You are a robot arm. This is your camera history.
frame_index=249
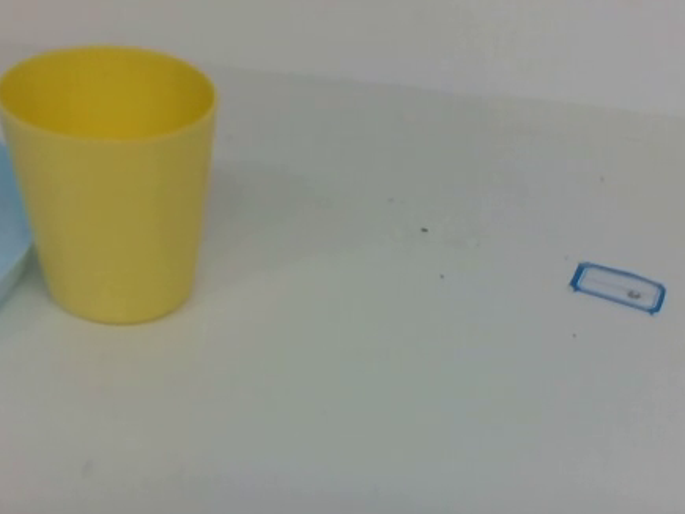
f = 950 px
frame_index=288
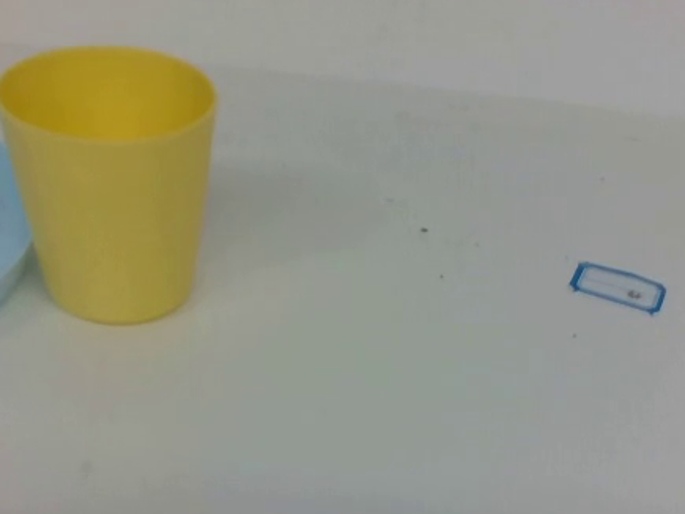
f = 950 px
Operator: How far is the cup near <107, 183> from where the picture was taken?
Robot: 32.5cm.
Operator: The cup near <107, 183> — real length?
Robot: 10.7cm.
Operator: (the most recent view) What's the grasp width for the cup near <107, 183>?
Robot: 6.8cm.
